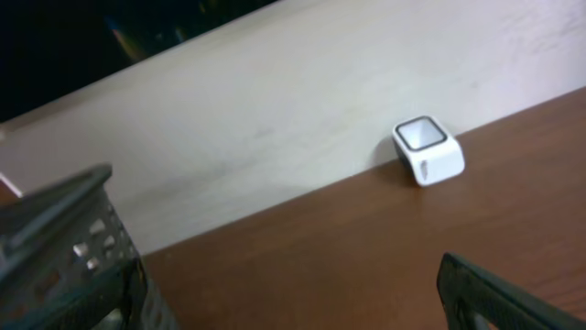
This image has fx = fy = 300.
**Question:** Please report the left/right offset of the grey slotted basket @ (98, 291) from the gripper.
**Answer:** 1.9 in left, roughly.

